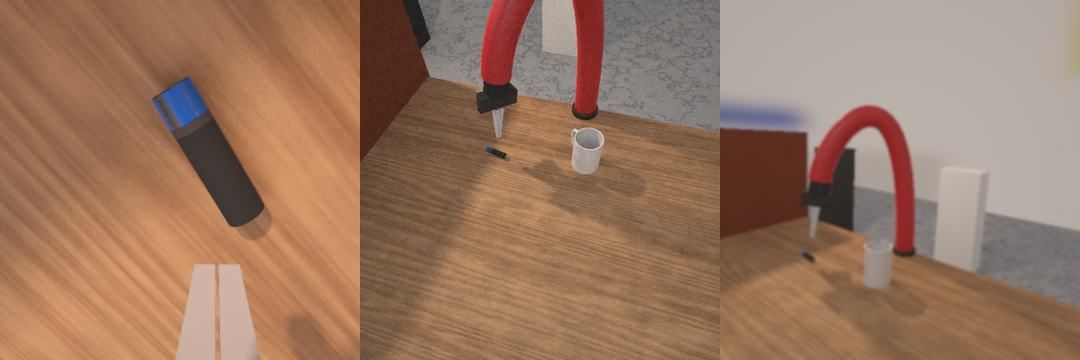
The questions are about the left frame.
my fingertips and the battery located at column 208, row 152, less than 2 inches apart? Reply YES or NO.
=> NO
